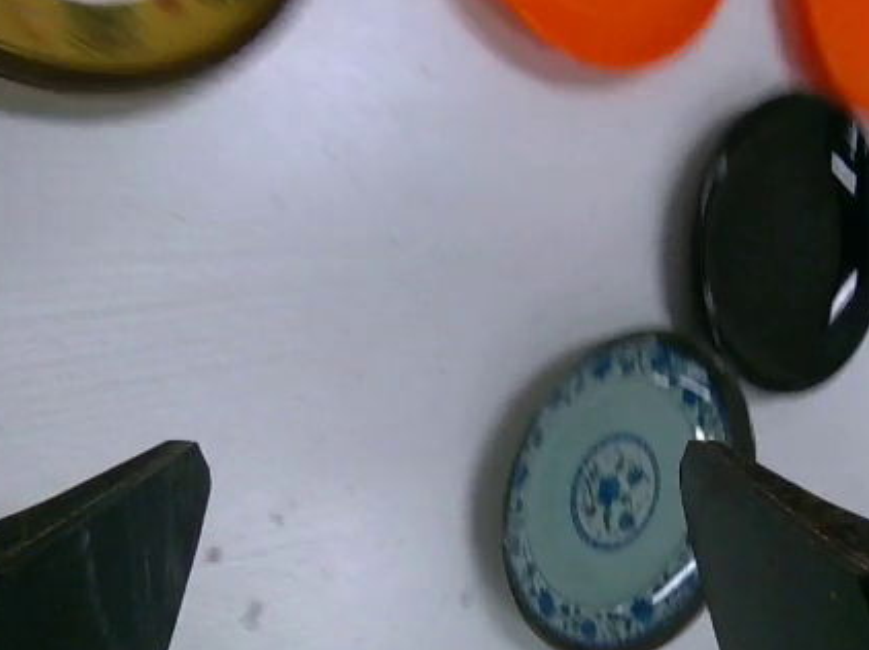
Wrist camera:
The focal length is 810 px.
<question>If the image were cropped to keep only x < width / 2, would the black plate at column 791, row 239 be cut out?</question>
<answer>yes</answer>
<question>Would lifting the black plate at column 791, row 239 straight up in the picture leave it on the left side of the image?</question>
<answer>no</answer>
